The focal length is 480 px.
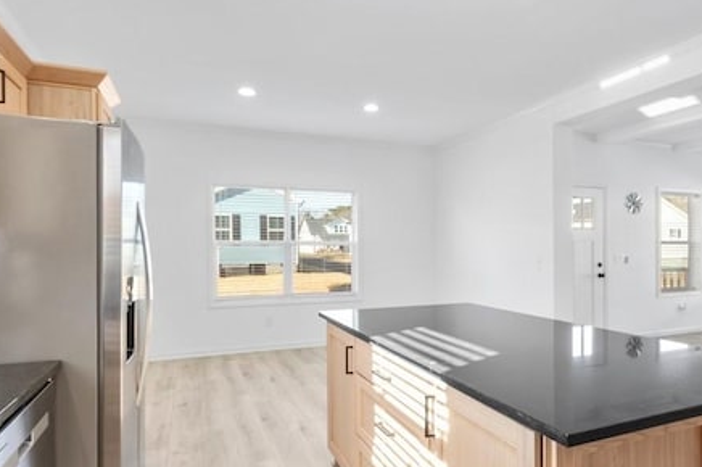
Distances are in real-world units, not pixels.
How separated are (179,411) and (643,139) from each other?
6216 millimetres

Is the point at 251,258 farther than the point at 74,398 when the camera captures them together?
Yes

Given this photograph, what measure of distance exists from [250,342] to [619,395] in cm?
527

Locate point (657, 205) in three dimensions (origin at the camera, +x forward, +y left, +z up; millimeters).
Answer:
(6247, -4315, 395)

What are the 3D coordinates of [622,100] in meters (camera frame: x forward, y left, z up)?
(3.72, -2.25, 1.10)

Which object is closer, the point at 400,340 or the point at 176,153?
the point at 400,340

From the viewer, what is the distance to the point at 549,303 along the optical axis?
4542mm

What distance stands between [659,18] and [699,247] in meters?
5.24

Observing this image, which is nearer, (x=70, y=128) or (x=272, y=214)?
(x=70, y=128)

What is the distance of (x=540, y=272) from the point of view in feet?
15.4

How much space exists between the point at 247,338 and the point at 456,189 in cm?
331

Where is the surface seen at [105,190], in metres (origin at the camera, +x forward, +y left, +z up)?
(1.84, 0.88, 0.16)

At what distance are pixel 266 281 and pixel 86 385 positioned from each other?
14.5 feet

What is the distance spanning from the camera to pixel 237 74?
13.3ft

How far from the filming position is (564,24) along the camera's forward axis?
2.91m

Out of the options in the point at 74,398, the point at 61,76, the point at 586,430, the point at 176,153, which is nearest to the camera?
the point at 586,430

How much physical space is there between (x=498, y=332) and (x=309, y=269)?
14.6ft

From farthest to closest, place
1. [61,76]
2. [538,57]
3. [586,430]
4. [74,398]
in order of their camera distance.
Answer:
[538,57] > [61,76] > [74,398] > [586,430]

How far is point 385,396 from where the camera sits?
6.60ft

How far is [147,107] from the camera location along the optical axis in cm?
513

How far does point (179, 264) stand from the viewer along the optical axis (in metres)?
5.80

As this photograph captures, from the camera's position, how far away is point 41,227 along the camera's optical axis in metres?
1.78

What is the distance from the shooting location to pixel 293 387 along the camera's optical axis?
4.46 meters
